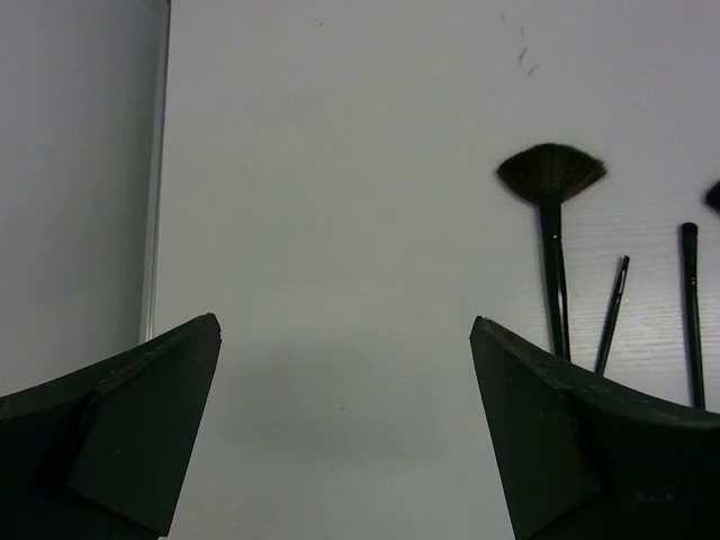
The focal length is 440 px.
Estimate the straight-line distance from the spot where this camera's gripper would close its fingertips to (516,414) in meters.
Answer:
0.06

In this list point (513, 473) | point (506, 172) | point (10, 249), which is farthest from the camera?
point (10, 249)

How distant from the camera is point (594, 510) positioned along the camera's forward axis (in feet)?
0.24

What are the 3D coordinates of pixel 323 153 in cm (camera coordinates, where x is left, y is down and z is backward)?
(3.7, -10.7, -40.1)

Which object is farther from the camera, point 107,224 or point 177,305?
point 107,224

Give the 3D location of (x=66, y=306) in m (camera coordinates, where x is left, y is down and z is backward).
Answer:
(0.310, 0.037, -0.455)

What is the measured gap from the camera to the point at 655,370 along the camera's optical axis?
31.2 centimetres

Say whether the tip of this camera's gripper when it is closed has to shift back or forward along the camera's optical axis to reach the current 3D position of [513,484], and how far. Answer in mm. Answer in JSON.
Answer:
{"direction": "back", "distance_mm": 39}

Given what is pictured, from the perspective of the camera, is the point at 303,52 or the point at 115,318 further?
the point at 115,318

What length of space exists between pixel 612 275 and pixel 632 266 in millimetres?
16

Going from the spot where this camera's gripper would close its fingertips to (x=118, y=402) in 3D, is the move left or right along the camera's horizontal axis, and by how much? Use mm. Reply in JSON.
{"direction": "left", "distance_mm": 43}

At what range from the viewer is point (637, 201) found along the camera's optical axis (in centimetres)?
33.3

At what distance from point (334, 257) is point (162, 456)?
0.28 meters

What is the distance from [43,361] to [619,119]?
56.2 centimetres

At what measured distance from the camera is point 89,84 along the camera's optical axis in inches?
19.59

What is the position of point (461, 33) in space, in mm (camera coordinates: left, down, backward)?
(-87, -211, -389)

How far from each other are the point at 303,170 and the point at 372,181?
0.07 meters

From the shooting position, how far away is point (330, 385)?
1.195 feet

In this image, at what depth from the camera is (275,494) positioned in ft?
1.18

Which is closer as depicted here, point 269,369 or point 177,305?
point 269,369

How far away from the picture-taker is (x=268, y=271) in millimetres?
394

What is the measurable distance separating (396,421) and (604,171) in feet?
0.84

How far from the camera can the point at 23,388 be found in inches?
16.02

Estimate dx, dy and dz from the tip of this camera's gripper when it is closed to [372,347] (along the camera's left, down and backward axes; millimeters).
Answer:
(-14, 44, -212)

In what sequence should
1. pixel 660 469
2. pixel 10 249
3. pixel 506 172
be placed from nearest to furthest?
pixel 660 469
pixel 506 172
pixel 10 249

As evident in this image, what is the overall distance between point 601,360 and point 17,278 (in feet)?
1.67

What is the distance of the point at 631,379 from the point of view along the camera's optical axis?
1.033ft
